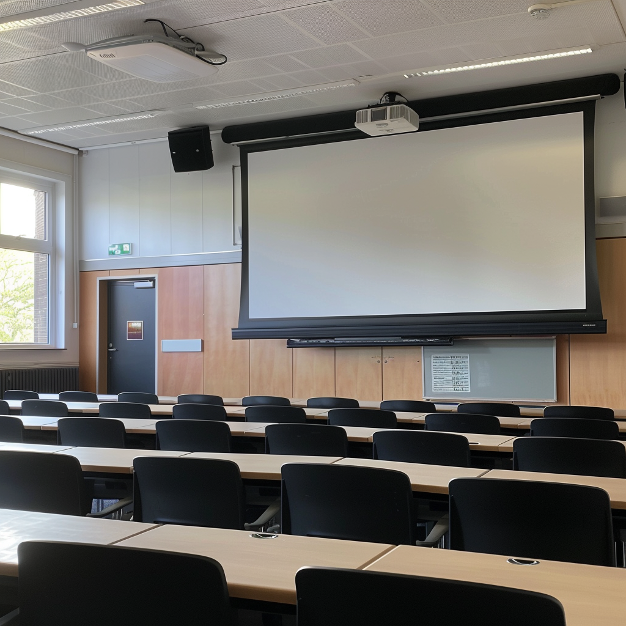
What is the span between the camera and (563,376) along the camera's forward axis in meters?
7.89

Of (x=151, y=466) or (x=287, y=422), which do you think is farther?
(x=287, y=422)

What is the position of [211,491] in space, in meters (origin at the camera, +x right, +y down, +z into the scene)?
(-0.39, 0.70, 2.74)

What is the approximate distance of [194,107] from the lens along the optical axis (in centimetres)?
852

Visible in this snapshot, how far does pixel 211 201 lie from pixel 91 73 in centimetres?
286

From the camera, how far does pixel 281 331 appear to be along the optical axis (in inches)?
354

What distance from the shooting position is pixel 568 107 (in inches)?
301

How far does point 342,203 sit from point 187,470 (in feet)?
21.1

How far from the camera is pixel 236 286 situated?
973 cm

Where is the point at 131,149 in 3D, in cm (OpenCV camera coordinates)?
(-273, -246, 1055)

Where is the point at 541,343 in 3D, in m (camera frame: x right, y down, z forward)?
(2.57, 0.35, 7.91)

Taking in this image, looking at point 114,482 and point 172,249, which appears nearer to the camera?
point 114,482

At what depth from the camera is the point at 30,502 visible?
2875mm

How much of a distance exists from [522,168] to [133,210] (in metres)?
5.68

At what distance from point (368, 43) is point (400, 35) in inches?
12.7

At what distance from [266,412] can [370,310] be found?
329cm

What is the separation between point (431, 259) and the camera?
8266 millimetres

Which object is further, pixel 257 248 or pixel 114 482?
pixel 257 248

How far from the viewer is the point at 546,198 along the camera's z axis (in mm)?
7715

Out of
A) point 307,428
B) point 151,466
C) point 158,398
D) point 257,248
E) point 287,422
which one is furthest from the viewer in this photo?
point 257,248

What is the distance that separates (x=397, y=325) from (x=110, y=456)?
543 centimetres

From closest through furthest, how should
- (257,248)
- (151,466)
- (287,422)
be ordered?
(151,466) → (287,422) → (257,248)

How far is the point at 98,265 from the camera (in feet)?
35.3
